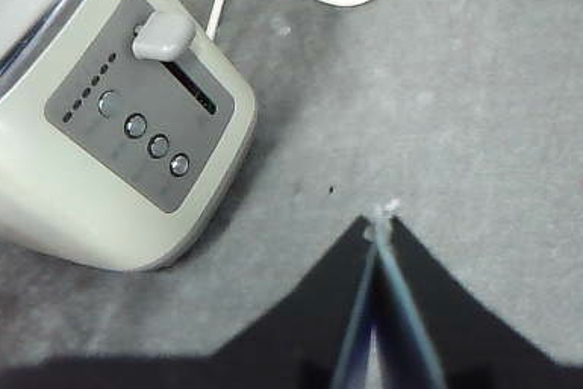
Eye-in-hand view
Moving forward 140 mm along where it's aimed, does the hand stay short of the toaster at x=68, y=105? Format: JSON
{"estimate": true}

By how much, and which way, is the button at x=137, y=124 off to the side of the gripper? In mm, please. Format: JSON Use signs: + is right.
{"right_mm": -135}

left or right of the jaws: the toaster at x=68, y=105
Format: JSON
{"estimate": "left"}

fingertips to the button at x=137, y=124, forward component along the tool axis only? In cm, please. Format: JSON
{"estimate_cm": 22.3}

